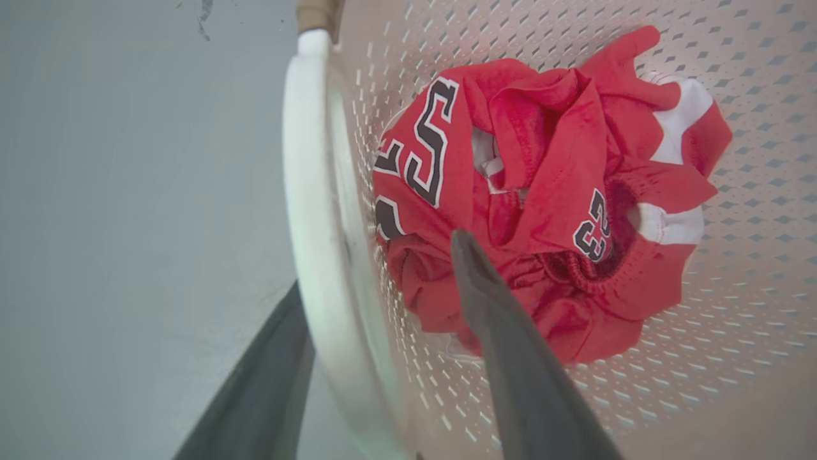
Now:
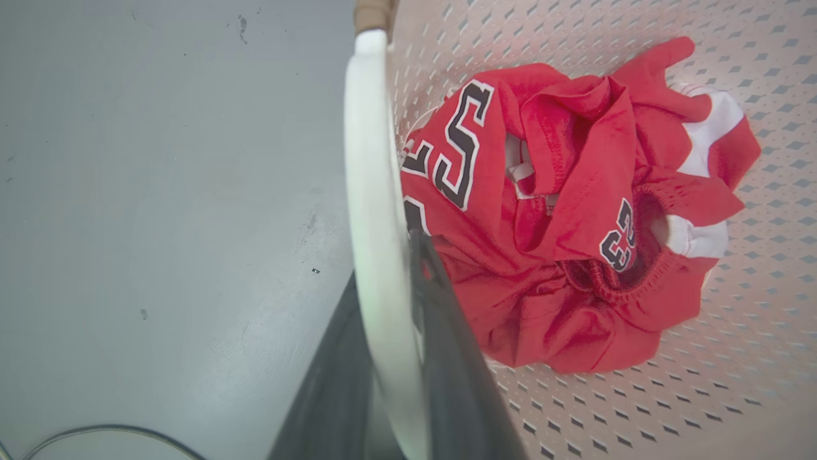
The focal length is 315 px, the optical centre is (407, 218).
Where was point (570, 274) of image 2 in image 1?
[548, 266]
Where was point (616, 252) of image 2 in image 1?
[591, 242]
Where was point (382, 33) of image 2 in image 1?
[324, 33]
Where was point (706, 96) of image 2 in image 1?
[674, 84]
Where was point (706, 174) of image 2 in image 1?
[679, 160]
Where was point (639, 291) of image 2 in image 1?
[614, 280]
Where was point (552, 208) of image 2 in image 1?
[524, 202]
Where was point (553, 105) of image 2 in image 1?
[521, 99]
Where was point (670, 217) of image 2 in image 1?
[642, 205]
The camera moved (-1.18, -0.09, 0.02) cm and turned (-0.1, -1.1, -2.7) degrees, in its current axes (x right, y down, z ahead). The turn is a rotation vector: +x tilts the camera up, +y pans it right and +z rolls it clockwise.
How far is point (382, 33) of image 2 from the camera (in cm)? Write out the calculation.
In image 1: (324, 33)
Lens distortion: small
Without the rotation = (324, 33) rotated by (0.1, 1.1, 2.7) degrees = (339, 30)
Parallax in x = 339 - 382 = -43 px
Pixels from centre = 339 - 407 = -68 px
Depth = (focal length × move right - pixels from centre × move ahead) / parallax = (315 × (-1.18) - (-68) × 0.02) / (-43) = (-371.7 - (-1.36)) / (-43) = -370.34 / (-43) = 8.6 cm
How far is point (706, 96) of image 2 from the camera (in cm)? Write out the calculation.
In image 1: (674, 84)
Lens distortion: too large to triangulate
Depth by eye ≈ 21.3 cm
